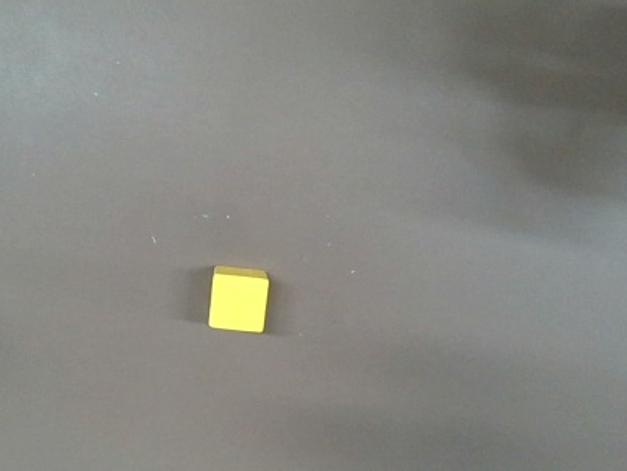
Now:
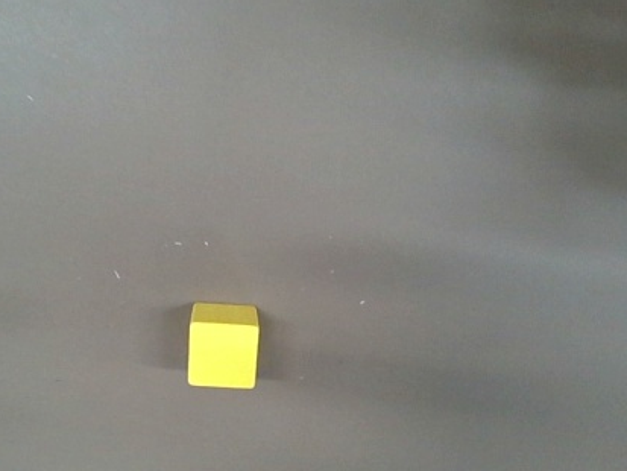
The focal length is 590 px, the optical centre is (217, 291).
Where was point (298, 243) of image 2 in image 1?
[302, 220]
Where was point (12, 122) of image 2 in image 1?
[80, 112]
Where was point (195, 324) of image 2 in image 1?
[217, 276]
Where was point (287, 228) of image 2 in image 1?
[294, 207]
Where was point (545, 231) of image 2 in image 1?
[502, 219]
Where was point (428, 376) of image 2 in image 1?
[407, 338]
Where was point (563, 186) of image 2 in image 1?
[516, 183]
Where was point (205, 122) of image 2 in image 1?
[233, 119]
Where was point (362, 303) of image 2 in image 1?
[353, 272]
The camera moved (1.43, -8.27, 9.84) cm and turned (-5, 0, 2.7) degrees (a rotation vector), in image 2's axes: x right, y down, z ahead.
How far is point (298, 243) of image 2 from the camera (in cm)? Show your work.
Match in image 1: (302, 220)
Lens distortion: small
Without the rotation = (302, 220) rotated by (5, 0, -2.7) degrees = (299, 163)
Disparity in y = 163 - 243 = -80 px
Pixels from centre = 163 - 291 = -128 px
Depth = (focal length * move down - pixels from centre * move ahead) / disparity = (590 * (-8.27) - (-128) * 9.84) / (-80) = (-4879.3 - (-1259.52)) / (-80) = -3619.78 / (-80) = 45.2 cm
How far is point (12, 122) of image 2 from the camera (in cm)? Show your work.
Match in image 1: (80, 112)
Lens distortion: small
Without the rotation = (80, 112) rotated by (5, 0, -2.7) degrees = (66, 61)
Disparity in y = 61 - 122 = -61 px
Pixels from centre = 61 - 291 = -230 px
Depth = (focal length * move down - pixels from centre * move ahead) / disparity = (590 * (-8.27) - (-230) * 9.84) / (-61) = (-4879.3 - (-2263.2)) / (-61) = -2616.1 / (-61) = 42.9 cm
